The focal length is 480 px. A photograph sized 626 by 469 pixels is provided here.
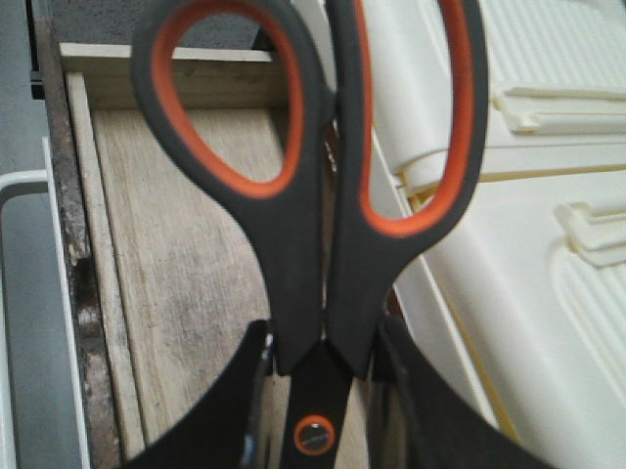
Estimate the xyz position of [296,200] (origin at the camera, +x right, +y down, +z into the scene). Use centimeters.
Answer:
(-0.5, -0.5, 11.0)

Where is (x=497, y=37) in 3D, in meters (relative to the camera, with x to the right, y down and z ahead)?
(0.096, -0.100, 0.258)

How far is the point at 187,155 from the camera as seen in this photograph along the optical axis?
10.6cm

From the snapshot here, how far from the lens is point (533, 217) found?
21.0 cm

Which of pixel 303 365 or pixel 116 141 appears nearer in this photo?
pixel 303 365

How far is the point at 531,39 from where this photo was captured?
0.883 feet

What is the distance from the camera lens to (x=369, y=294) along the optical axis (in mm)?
116

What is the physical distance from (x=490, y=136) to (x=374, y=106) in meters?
0.057

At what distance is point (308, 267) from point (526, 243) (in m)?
0.122

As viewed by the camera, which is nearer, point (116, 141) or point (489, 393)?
point (489, 393)

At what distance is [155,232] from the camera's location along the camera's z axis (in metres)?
0.291

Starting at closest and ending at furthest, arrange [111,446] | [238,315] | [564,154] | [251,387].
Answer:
[251,387]
[111,446]
[564,154]
[238,315]

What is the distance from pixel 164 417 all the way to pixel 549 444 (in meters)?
0.179

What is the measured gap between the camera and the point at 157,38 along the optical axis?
0.102 metres

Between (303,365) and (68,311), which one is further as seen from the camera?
(68,311)

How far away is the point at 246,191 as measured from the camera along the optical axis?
109 millimetres

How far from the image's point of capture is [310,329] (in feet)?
0.390

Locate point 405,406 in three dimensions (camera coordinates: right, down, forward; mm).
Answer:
(14, 29, 76)

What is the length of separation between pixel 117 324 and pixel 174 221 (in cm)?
8.7

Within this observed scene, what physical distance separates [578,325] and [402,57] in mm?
139

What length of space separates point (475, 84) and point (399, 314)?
142mm

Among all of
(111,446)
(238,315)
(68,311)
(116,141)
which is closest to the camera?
(111,446)

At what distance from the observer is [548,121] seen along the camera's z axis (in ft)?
0.787
